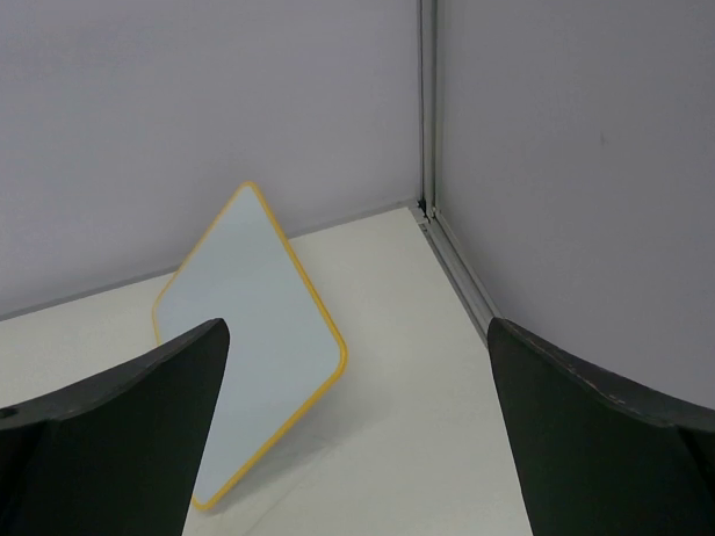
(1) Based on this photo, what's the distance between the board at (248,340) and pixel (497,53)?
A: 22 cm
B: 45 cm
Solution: B
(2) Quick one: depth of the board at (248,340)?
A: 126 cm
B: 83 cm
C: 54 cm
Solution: C
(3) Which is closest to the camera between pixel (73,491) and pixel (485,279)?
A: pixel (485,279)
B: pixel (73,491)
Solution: B
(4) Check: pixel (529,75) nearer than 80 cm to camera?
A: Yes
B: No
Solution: A
